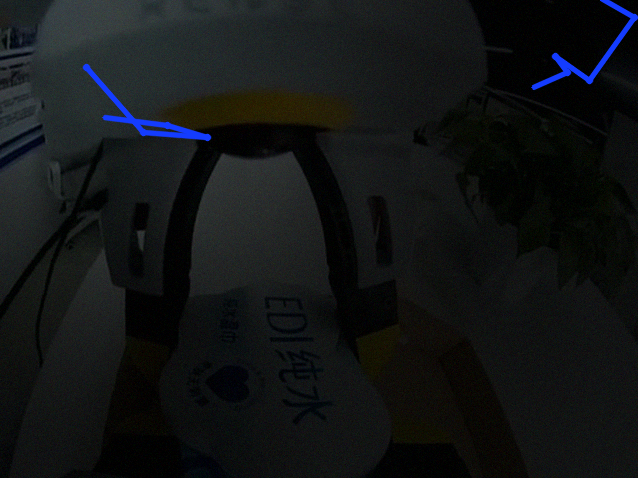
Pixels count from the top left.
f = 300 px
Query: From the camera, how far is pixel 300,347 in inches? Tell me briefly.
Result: Around 3.9 in.
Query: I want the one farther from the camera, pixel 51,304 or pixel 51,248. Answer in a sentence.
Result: That would be pixel 51,248.
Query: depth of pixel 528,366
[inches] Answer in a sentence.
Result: That's 12.4 in.
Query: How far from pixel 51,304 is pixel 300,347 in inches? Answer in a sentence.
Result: It comes to 65.9 in.
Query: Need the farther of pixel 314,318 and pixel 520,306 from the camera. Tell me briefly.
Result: Looks like pixel 520,306.
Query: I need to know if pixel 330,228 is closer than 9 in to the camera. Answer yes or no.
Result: yes
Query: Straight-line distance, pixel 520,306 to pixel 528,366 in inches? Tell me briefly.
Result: Somewhere around 5.7 in.
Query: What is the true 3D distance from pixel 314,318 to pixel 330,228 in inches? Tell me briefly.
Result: Best guess: 1.6 in.
